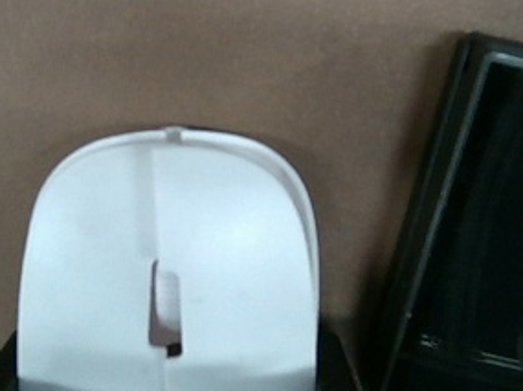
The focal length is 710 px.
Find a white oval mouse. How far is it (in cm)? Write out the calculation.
Location: (169, 301)
Endpoints: (19, 343), (314, 343)
Size in pixels = 314 - 19 = 295 px
Actual size ≈ 5.4 cm
Depth = focal length * actual size / size in pixels = 710 * 5.4 / 295 = 13.0 cm
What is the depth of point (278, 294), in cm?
12.8
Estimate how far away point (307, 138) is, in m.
0.14
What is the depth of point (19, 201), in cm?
14.2
